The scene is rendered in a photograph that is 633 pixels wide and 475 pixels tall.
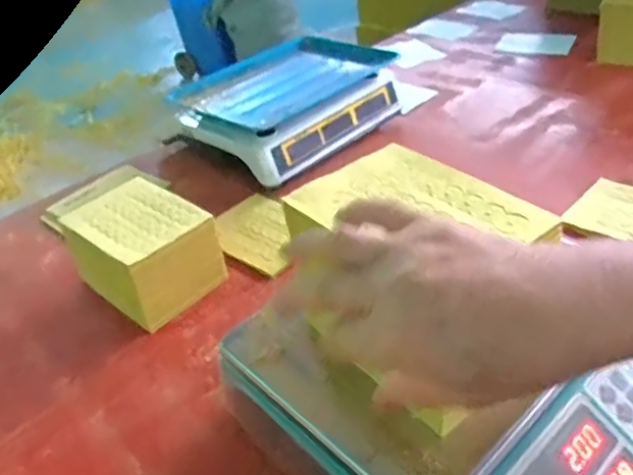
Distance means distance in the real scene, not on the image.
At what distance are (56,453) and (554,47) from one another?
1.09m

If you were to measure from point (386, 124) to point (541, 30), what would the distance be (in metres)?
0.47

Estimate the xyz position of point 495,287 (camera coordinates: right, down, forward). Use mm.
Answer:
(77, 22, 247)

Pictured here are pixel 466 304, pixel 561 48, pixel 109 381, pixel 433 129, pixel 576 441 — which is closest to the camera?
pixel 466 304

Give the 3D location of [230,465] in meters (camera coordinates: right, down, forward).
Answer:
(-0.075, 0.200, 0.505)

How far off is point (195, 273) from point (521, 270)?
18.02 inches

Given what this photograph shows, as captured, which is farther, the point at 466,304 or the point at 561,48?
the point at 561,48

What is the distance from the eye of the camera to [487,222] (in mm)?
381

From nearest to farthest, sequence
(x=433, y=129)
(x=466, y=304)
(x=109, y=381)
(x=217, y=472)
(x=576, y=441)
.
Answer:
1. (x=466, y=304)
2. (x=576, y=441)
3. (x=217, y=472)
4. (x=109, y=381)
5. (x=433, y=129)

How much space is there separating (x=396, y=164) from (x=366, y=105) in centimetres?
48.3

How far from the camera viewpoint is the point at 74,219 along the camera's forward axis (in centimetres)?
67.4

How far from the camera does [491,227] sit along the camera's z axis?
0.38 metres

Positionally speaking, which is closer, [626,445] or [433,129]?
[626,445]

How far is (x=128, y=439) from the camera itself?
53.4 cm

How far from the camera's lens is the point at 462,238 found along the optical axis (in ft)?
0.88

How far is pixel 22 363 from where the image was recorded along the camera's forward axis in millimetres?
617

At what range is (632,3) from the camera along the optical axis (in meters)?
0.98

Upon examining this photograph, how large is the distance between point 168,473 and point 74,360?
0.18m

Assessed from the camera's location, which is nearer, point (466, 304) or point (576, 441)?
point (466, 304)

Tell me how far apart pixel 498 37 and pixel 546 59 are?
0.449ft

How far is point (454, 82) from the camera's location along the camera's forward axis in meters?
1.08

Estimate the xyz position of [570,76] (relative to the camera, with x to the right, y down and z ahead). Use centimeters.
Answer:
(47.0, -29.7, 106.6)

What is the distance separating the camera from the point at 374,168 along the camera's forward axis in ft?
1.48
